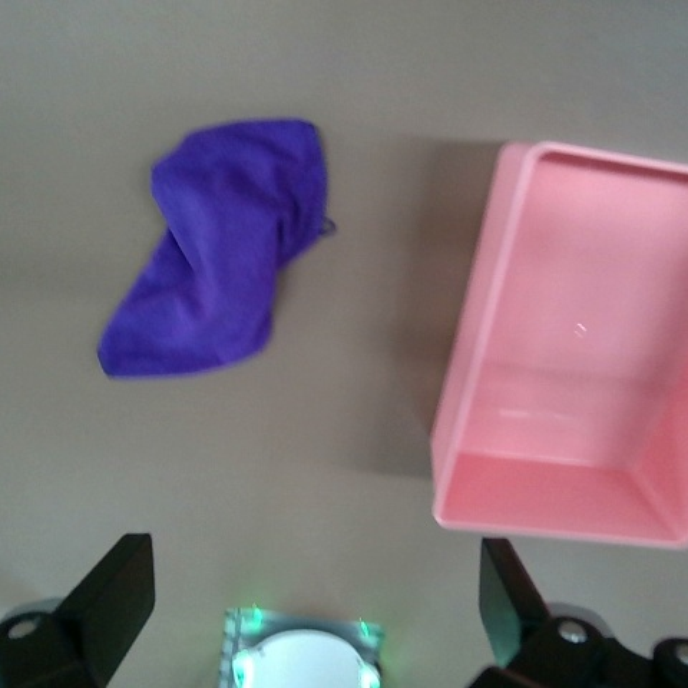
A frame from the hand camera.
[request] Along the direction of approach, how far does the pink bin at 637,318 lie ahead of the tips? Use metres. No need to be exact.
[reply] 0.35 metres
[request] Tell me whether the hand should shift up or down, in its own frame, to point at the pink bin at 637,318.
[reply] Up
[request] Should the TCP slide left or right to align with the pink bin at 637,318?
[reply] Right
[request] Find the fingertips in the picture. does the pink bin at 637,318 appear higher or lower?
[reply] Higher
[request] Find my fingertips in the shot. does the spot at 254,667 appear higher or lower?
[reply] Lower
